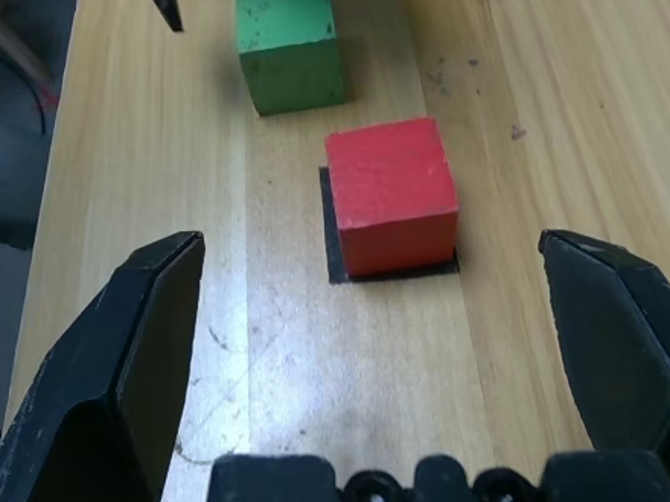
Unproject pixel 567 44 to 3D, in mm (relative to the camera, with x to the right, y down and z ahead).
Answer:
(105, -94, 271)

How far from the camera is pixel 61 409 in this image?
79 millimetres

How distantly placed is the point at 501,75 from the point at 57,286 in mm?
208

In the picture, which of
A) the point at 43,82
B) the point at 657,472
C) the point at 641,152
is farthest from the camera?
the point at 43,82

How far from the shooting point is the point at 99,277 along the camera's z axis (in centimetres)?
23.0

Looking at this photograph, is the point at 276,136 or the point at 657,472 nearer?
the point at 657,472

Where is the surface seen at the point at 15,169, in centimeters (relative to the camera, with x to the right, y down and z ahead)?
(-25.4, -6.5, 46.0)

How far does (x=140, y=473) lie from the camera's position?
91 mm

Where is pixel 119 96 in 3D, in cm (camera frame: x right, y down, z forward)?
(-10.1, -7.3, 27.4)

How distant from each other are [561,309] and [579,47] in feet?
0.653

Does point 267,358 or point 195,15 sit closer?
point 267,358

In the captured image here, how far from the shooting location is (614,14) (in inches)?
10.96

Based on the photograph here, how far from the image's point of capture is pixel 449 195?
7.79 inches

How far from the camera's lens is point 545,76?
0.264 m

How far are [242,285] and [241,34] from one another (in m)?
0.102

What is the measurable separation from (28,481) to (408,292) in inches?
6.41

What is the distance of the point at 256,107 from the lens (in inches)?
10.20

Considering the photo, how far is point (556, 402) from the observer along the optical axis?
0.654ft

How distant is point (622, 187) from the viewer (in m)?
0.235

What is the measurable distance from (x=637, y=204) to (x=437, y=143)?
3.42 inches

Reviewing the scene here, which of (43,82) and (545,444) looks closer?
(545,444)

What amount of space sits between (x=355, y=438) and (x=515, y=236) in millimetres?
96

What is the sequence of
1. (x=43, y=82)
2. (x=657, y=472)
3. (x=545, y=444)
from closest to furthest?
(x=657, y=472) < (x=545, y=444) < (x=43, y=82)
